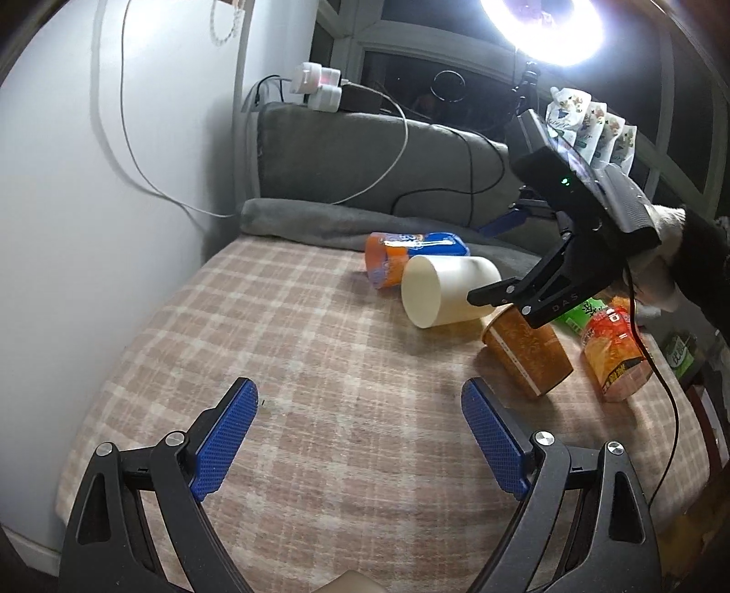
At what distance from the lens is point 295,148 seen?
376mm

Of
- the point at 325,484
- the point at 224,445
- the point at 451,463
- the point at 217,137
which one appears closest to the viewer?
the point at 224,445

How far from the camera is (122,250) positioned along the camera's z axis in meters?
0.225

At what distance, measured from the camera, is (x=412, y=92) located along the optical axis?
2.923 feet

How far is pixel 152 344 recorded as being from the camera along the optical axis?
0.217m

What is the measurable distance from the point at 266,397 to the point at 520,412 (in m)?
0.223

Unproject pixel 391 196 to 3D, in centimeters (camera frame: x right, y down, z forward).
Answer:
(4.8, -16.1, 40.2)

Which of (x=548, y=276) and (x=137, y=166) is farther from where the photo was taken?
(x=137, y=166)

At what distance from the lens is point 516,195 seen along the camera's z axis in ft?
1.180

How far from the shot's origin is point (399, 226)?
0.390 m

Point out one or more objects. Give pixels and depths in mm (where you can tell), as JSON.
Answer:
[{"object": "bright ring light", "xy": [547, 32]}, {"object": "checked blanket", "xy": [297, 365], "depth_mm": 231}, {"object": "grey cushion", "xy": [365, 160], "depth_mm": 375}, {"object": "red cup", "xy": [615, 351]}]

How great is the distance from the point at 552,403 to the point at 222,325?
13.51 inches

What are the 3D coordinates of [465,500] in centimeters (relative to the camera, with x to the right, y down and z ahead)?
(7.4, 13.8, 15.1)

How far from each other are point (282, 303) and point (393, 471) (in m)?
0.200

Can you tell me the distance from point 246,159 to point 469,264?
377 mm

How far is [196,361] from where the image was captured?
215 mm

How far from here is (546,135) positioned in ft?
0.390

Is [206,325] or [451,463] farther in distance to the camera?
[206,325]
